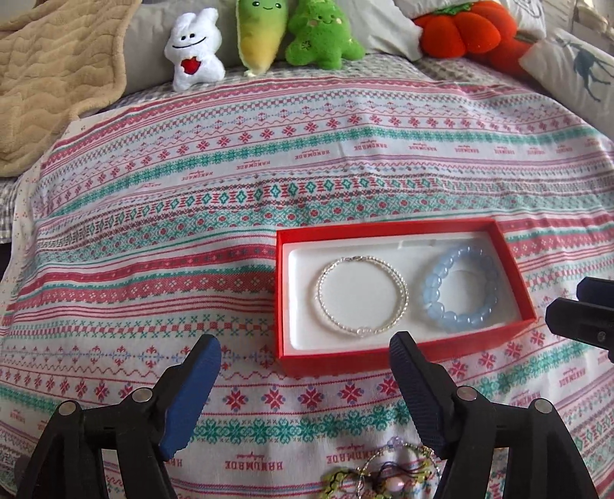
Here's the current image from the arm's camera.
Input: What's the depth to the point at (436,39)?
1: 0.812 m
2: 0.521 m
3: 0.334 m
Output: 2
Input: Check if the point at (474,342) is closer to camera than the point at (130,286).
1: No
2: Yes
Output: 2
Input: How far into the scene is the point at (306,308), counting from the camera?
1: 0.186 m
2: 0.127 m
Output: 1
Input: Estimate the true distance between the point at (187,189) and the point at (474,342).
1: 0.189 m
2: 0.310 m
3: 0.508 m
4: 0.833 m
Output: 2
